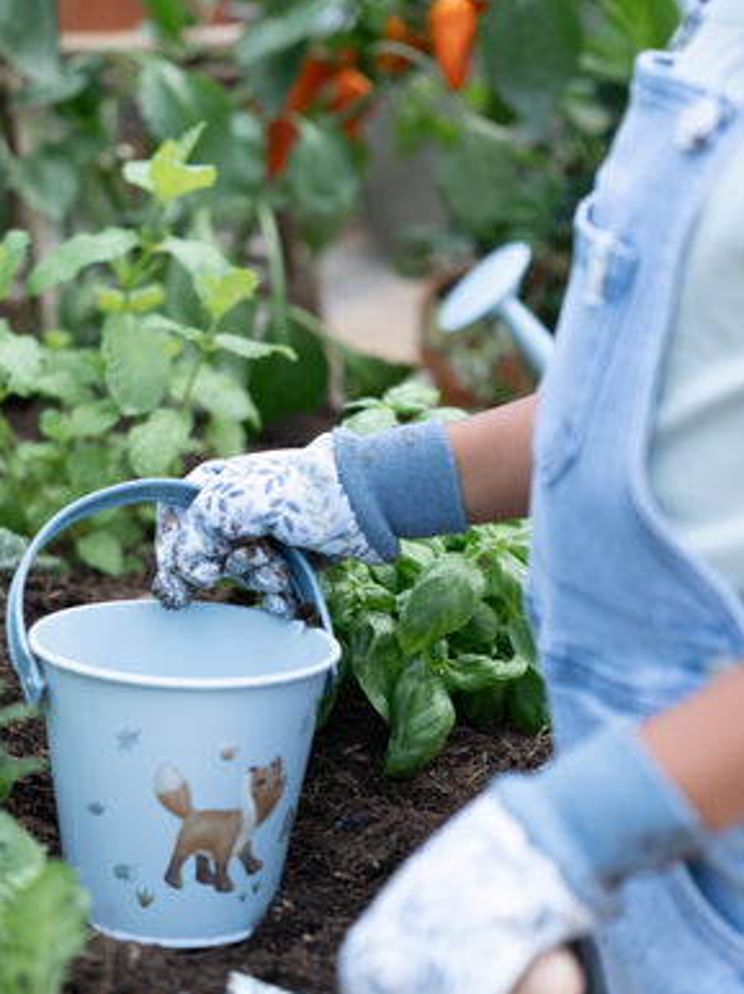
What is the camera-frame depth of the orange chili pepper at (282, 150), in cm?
229.5
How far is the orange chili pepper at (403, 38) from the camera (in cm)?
233.6
